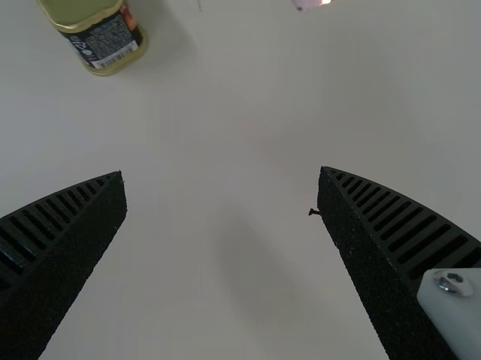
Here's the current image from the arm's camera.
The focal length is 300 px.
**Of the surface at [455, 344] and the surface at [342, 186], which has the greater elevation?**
the surface at [455, 344]

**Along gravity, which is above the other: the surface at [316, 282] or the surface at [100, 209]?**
the surface at [100, 209]

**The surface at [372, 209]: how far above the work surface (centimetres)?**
roughly 12.7 centimeters

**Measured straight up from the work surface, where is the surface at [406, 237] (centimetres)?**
roughly 13.8 centimeters

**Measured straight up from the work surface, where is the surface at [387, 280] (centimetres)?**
roughly 14.1 centimeters

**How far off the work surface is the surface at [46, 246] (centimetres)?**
roughly 13.9 centimeters

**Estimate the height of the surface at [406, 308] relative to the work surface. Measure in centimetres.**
roughly 14.8 centimeters

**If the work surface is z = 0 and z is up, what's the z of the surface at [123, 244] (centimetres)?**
roughly 0.0 centimeters

